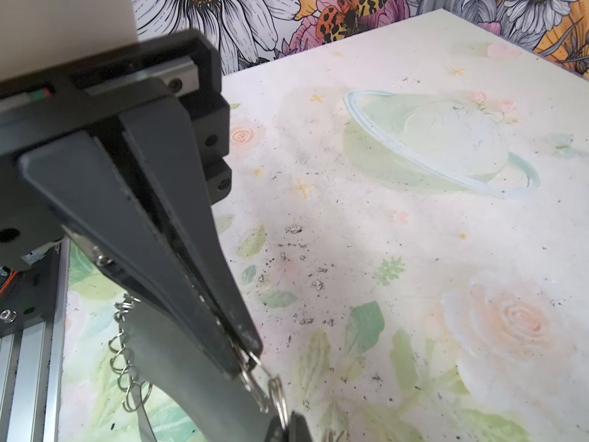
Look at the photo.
[request] Depth to point (x=59, y=426), please. Give it in centimeters.
[reply] approximately 22.9 cm
[request] Depth to point (x=303, y=218), please. Give it in centimeters.
[reply] approximately 34.4 cm
[request] Depth to point (x=69, y=307), please. Give it in centimeters.
[reply] approximately 29.8 cm
